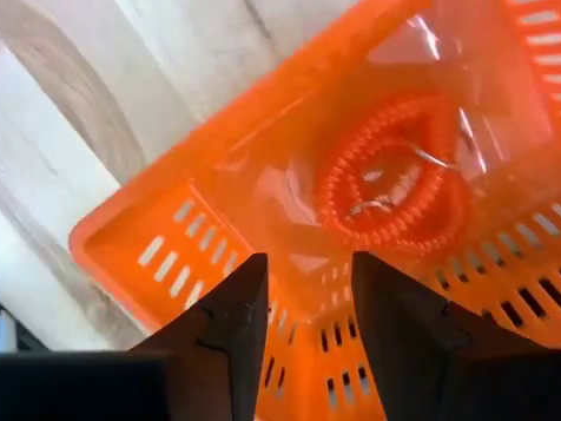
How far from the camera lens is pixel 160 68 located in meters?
0.137

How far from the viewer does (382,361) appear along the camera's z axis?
8.6cm

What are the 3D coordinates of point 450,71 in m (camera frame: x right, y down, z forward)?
(0.057, -0.047, 0.129)

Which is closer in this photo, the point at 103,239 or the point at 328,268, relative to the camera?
the point at 103,239

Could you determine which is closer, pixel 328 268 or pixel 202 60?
pixel 202 60

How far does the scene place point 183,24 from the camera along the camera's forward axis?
131 millimetres

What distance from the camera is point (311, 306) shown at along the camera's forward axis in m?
0.176

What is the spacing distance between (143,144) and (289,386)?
0.111 metres

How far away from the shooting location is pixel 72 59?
0.138 m

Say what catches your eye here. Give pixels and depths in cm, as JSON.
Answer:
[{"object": "orange tray", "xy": [202, 235], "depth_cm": 14.7}]

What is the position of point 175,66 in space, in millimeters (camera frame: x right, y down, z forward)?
(-37, -51, 137)

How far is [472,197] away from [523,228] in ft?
0.070

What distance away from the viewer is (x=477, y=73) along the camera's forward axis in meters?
0.129

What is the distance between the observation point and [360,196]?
0.150 m

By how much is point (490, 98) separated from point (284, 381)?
0.425 feet

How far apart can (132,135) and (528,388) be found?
144mm

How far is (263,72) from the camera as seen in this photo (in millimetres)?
136

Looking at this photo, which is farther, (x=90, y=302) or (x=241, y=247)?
(x=90, y=302)
